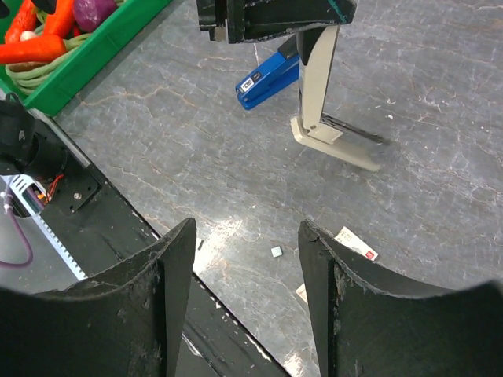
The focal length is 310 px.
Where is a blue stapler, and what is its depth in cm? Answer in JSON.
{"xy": [278, 71], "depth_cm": 44.9}
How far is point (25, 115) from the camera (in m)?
0.418
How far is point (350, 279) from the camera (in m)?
0.078
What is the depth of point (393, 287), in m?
0.069
